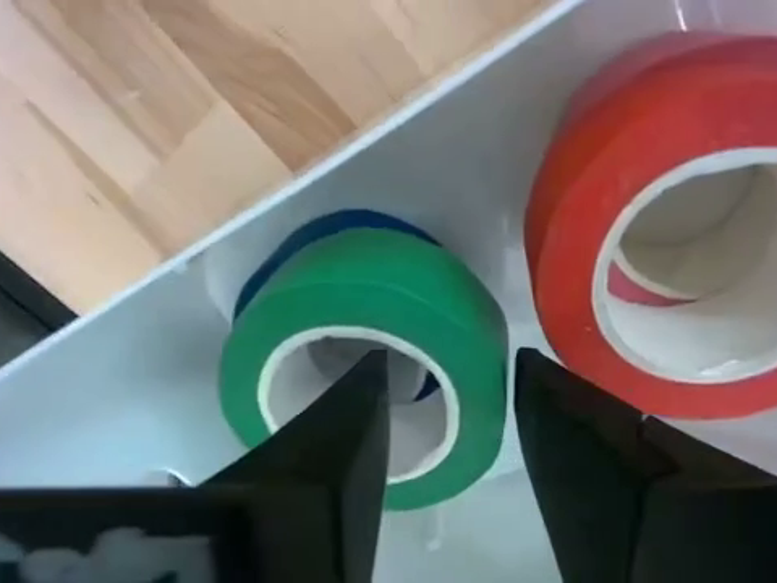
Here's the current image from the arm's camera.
[request] Suppose someone rolled the red tape at (716, 219) directly at the green tape at (365, 284). Would it head toward the right or left of the photo?
[reply] left
[request] To have a horizontal scan of the image reach the red tape at (716, 219) before the green tape at (365, 284), should it begin at the right or left edge?
[reply] right
